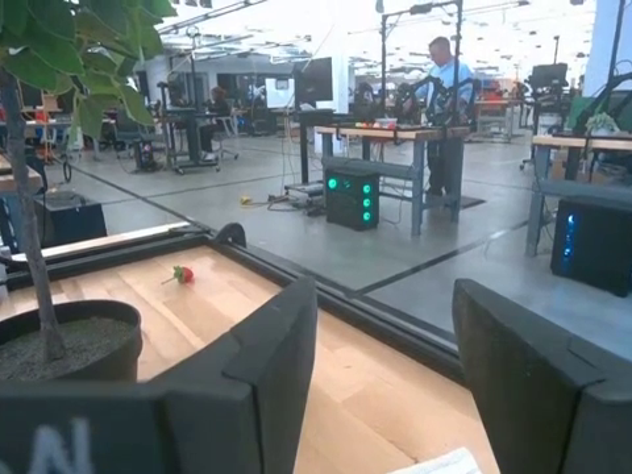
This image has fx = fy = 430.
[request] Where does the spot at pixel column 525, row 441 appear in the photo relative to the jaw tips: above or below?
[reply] below
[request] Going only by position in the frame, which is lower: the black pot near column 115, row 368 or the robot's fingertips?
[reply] the black pot near column 115, row 368
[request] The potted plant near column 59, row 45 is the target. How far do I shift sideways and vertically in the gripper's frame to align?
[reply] 154 mm left / 71 mm up
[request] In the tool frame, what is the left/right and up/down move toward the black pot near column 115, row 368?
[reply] 177 mm left / 140 mm down
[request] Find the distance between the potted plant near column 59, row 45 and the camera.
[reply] 211 mm
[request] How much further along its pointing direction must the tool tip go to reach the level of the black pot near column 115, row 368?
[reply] 155 mm
